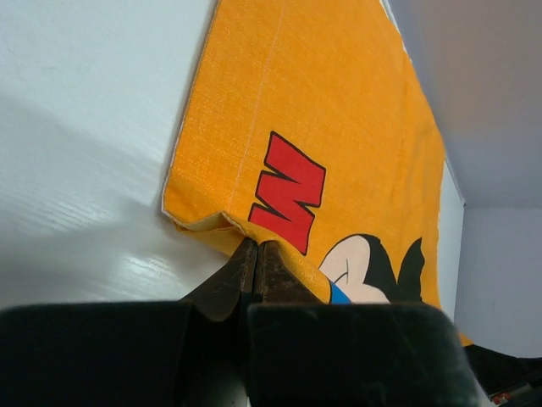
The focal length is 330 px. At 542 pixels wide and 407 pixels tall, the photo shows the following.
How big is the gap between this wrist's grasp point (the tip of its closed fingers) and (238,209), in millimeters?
62

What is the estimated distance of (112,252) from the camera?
0.147 meters

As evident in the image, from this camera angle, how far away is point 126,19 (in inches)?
5.96

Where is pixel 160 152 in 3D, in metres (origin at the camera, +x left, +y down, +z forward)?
(0.056, -0.028, 0.165)

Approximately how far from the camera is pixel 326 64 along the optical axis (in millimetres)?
292

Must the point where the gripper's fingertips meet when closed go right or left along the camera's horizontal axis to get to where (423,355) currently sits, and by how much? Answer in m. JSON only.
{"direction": "right", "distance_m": 0.020}

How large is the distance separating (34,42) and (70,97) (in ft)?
0.069

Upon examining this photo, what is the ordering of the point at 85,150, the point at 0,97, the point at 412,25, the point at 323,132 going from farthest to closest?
the point at 412,25, the point at 323,132, the point at 85,150, the point at 0,97

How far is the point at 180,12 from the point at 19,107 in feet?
0.319

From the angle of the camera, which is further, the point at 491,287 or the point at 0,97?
the point at 491,287

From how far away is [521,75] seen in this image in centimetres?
48.7

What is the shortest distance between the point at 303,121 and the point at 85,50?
6.46 inches

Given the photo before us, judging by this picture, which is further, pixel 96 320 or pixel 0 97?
pixel 0 97

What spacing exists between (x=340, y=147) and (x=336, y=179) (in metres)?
0.031

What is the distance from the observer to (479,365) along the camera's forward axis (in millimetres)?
468

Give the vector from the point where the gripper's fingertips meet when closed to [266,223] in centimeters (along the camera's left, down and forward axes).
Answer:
(-0.1, -0.6, 8.0)

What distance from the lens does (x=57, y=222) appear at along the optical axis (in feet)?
0.426

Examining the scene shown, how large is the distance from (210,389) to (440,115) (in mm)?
672

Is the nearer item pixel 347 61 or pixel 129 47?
pixel 129 47

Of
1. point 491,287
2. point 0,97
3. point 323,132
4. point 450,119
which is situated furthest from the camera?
point 491,287

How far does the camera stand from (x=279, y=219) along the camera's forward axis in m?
0.241

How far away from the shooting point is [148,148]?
0.525 ft

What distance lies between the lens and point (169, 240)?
170 mm

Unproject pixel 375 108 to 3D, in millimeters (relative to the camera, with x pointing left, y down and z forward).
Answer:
(-115, -112, 373)

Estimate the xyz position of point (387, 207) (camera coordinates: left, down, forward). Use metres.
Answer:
(-0.138, -0.001, 0.401)

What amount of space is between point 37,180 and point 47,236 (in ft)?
0.072

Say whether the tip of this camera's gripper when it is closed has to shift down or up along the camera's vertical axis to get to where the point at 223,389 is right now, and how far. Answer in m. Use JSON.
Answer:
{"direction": "down", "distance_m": 0.019}
